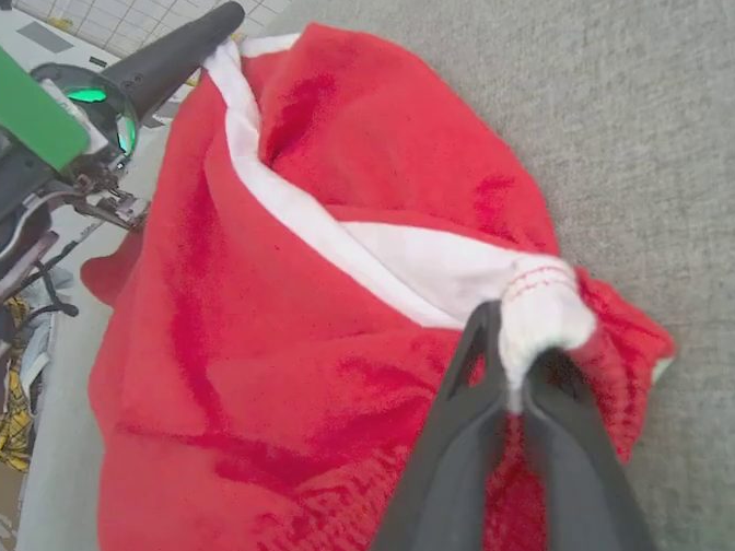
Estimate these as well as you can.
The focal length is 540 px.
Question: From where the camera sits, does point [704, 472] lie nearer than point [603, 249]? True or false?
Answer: True

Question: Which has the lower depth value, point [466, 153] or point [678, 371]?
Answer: Checking point [466, 153] against point [678, 371], the one with less depth is point [678, 371].

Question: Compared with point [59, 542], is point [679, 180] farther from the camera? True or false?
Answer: False

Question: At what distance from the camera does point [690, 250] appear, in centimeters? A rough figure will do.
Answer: The camera sees point [690, 250] at a depth of 8 cm.

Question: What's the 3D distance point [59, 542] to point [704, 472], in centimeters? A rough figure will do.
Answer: From point [59, 542] to point [704, 472] it is 40 cm.

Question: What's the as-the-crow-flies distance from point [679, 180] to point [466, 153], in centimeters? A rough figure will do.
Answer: Between point [679, 180] and point [466, 153], the distance is 5 cm.

